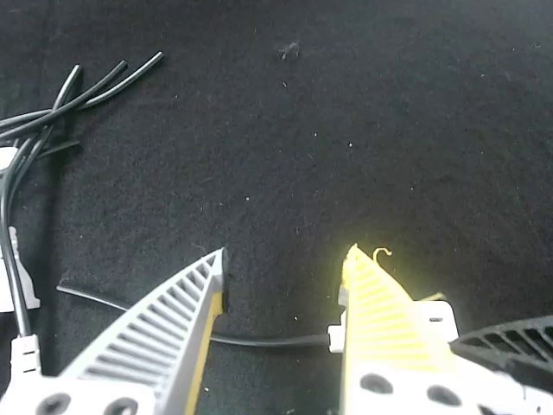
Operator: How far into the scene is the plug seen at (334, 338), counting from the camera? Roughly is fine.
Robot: The plug seen at (334, 338) sits about 19 centimetres away.
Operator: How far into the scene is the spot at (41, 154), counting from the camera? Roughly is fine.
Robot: The spot at (41, 154) sits about 23 centimetres away.
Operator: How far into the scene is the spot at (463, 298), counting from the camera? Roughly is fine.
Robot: The spot at (463, 298) sits about 20 centimetres away.
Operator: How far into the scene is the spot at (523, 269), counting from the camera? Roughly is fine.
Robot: The spot at (523, 269) sits about 21 centimetres away.
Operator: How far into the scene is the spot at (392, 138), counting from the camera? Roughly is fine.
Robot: The spot at (392, 138) sits about 25 centimetres away.
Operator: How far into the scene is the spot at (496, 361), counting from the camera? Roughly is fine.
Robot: The spot at (496, 361) sits about 10 centimetres away.
